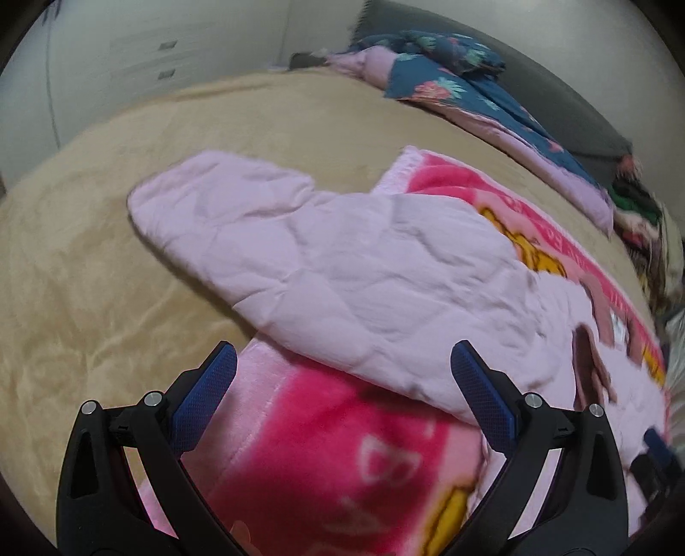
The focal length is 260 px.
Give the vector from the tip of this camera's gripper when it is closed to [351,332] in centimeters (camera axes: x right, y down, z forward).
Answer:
(0.5, 0.0, 1.8)

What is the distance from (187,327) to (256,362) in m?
0.062

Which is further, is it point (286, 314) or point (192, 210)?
point (192, 210)

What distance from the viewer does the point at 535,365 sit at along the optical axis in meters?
0.156

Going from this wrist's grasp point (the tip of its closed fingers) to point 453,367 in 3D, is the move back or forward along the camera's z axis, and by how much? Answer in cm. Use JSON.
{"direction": "back", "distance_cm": 2.4}

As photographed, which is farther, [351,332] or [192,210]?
[192,210]

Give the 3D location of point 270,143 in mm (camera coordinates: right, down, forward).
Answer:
(-115, -208, 375)

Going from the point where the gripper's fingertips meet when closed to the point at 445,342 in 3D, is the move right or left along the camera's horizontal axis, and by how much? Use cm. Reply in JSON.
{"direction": "right", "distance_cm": 6.3}

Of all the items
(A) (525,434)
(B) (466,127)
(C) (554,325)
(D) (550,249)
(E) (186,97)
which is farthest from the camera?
(B) (466,127)

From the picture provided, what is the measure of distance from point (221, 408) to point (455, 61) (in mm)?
1318

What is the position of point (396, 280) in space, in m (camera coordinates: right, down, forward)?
(0.035, 0.005, 0.169)

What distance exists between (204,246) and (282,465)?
0.159 m

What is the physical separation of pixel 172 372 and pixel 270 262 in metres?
0.106

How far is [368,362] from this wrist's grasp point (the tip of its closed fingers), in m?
0.024

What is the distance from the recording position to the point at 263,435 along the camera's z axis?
125mm

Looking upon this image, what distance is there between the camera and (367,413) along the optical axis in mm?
144

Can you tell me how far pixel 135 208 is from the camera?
201 millimetres

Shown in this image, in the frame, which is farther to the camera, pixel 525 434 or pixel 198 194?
pixel 198 194

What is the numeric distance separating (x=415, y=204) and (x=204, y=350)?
205 mm

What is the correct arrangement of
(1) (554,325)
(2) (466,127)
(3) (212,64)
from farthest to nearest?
1. (3) (212,64)
2. (2) (466,127)
3. (1) (554,325)

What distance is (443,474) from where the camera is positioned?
124 millimetres

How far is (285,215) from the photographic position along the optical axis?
215mm

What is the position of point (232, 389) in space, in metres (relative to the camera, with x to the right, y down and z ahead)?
(-0.068, 0.073, 0.141)

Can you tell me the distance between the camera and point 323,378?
0.505ft

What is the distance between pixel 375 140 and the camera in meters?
0.475

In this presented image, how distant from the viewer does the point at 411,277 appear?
0.172 metres

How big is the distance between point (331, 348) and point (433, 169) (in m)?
0.343
